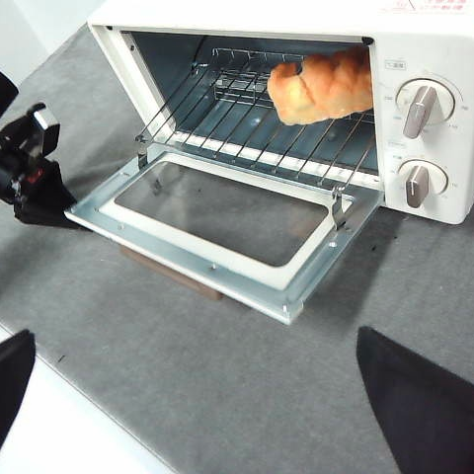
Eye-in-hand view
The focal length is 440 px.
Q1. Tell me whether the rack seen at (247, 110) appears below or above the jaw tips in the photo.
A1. Above.

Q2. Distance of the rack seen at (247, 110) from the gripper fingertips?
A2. 0.425 meters.

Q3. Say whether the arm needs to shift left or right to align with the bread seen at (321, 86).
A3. Right.

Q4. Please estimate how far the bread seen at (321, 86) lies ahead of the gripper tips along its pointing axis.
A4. 0.278 meters.

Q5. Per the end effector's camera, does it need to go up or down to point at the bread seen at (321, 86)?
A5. Up.

